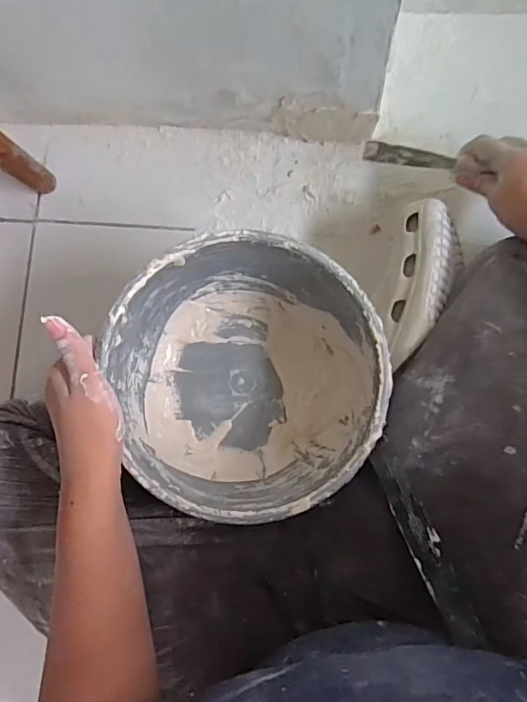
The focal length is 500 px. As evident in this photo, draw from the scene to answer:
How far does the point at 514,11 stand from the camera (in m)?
0.616

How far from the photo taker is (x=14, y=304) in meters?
0.629

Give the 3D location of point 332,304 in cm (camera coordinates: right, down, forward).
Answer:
(6.3, -4.3, 47.0)

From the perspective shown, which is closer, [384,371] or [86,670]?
[86,670]

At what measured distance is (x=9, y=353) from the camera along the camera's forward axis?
2.037 ft

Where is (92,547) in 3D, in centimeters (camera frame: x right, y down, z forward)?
(-12.3, 14.2, 35.0)

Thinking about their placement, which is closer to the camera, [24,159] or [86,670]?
[86,670]

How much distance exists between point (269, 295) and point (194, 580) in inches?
10.95

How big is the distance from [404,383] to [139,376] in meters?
0.250

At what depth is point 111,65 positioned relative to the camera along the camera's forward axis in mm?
522

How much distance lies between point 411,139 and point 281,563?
1.603 feet

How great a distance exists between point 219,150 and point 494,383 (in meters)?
0.414

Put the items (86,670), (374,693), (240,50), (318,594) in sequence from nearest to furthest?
1. (374,693)
2. (86,670)
3. (318,594)
4. (240,50)

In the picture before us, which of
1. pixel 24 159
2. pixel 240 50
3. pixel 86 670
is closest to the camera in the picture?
pixel 86 670

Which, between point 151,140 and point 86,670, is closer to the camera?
point 86,670

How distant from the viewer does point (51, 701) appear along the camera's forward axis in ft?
1.107

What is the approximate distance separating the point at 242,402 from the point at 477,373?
0.220 metres

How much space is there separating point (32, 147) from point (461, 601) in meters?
0.679

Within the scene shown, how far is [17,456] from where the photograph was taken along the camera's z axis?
0.454m

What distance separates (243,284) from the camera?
508mm

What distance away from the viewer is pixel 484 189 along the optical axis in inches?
20.10

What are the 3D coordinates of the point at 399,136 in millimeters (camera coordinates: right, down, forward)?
(158, -251, 604)

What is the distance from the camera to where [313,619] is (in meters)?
0.397
